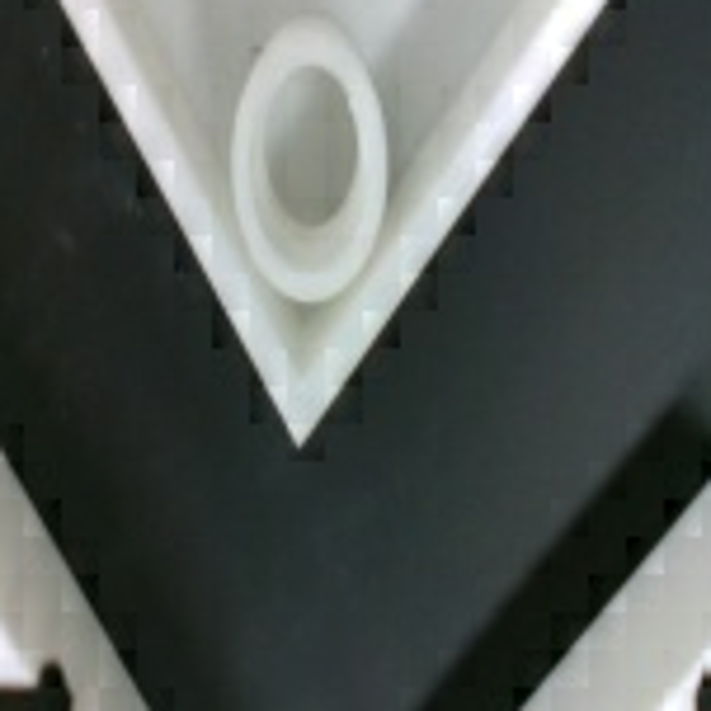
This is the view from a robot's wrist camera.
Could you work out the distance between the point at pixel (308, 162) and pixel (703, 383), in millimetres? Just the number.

110

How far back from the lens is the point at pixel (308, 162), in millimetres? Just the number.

182

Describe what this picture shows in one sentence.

A white ring-like piece sits in the pointed corner of a white, raised-edged object against a dark surface, with pale angled shapes at the two lower corners of the view.

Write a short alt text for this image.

White ring nestled in the corner of a white object over a dark surface.

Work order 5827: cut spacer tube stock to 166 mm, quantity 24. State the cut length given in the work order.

The cut length is 166 mm.

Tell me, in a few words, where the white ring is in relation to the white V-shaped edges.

Between them, near the point

